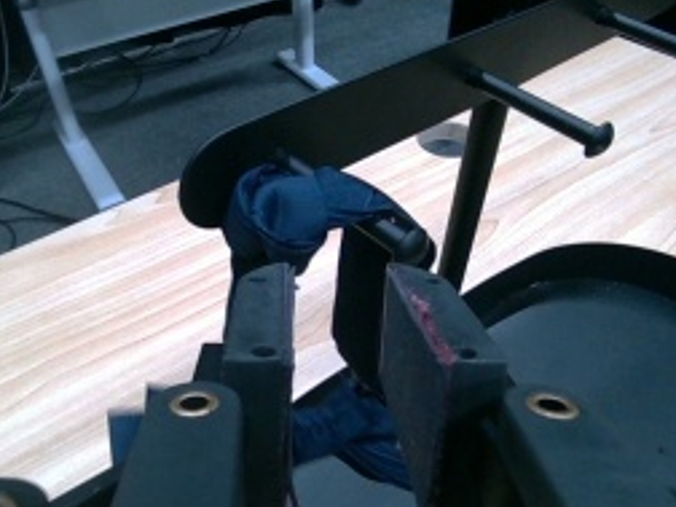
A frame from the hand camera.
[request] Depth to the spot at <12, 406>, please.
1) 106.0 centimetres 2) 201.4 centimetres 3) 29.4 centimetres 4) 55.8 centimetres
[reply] 3) 29.4 centimetres
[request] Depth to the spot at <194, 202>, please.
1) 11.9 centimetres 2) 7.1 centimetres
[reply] 1) 11.9 centimetres
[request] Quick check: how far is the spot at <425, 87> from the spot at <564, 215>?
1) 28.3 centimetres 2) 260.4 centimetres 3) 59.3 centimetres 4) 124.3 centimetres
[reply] 1) 28.3 centimetres
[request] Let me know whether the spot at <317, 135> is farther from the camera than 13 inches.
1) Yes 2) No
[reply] 2) No
